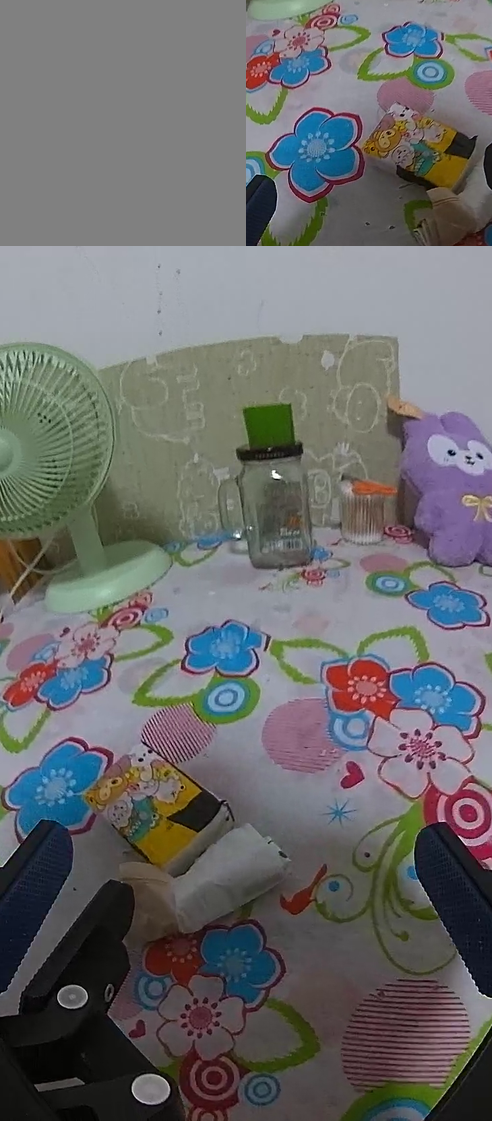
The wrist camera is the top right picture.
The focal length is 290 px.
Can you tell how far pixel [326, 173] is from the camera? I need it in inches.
8.8 in
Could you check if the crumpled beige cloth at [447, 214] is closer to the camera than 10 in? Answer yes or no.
Yes
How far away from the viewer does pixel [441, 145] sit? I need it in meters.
0.201 m
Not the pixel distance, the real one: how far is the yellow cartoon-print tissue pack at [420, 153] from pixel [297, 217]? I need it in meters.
0.101 m
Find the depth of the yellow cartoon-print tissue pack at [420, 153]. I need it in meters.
0.194 m
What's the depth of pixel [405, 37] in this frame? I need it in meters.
0.335 m
